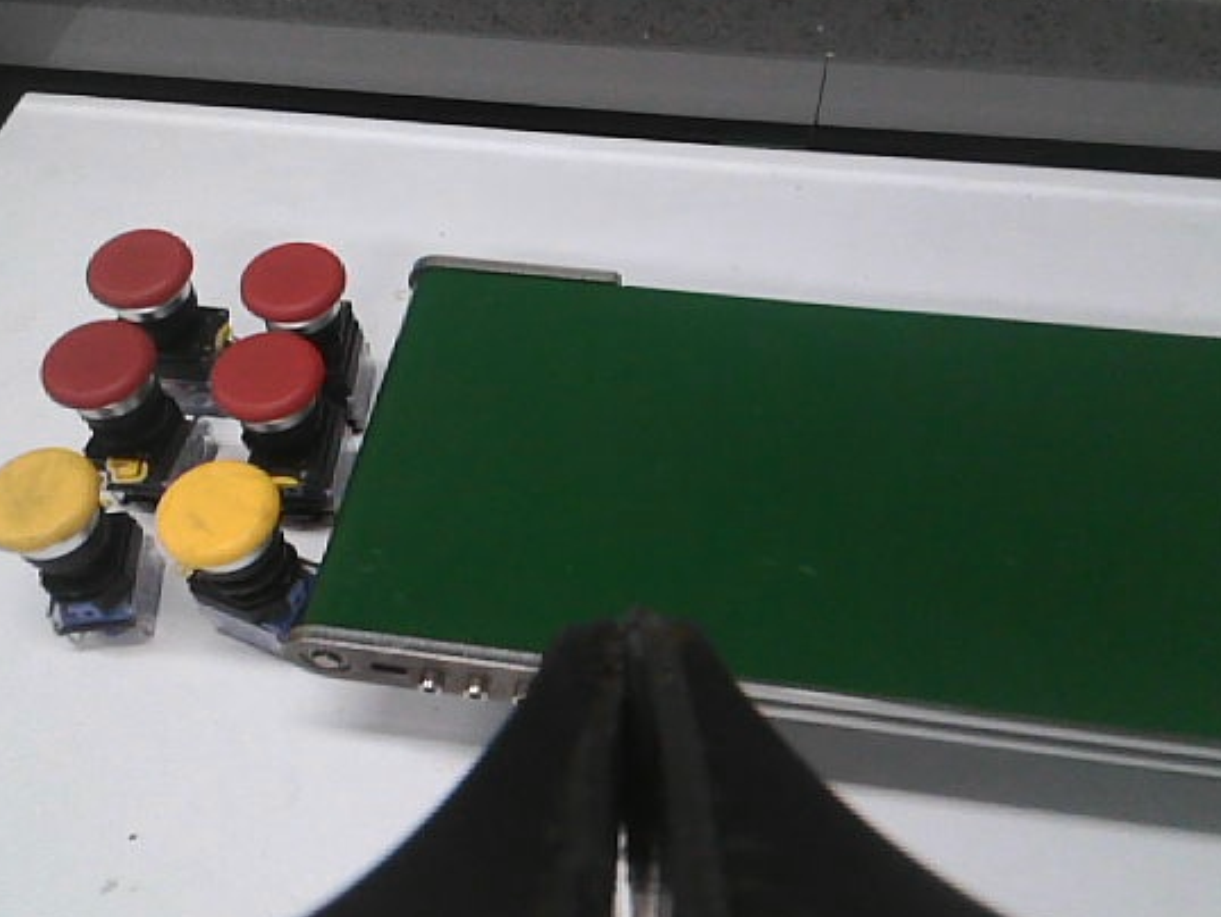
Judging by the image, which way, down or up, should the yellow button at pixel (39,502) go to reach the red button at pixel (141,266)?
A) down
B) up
B
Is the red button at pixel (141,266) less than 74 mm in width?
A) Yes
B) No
A
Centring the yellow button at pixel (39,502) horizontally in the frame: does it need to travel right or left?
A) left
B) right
B
